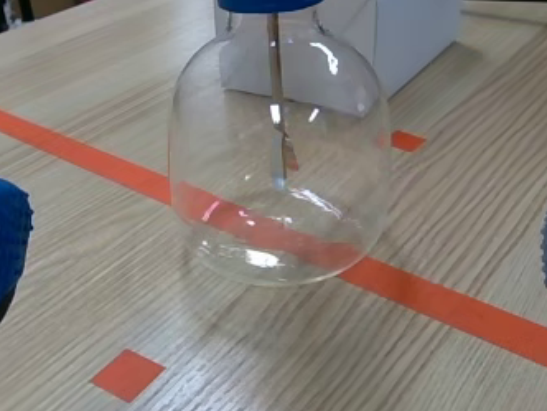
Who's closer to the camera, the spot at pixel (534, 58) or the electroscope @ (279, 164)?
The electroscope @ (279, 164).

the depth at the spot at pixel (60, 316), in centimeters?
25.9 cm.

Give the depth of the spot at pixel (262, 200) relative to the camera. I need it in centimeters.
23.9 cm.

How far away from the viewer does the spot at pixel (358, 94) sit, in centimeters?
24.4 cm.

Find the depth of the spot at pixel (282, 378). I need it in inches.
9.1 in.

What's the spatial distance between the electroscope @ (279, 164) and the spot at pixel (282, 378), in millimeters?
77 mm.

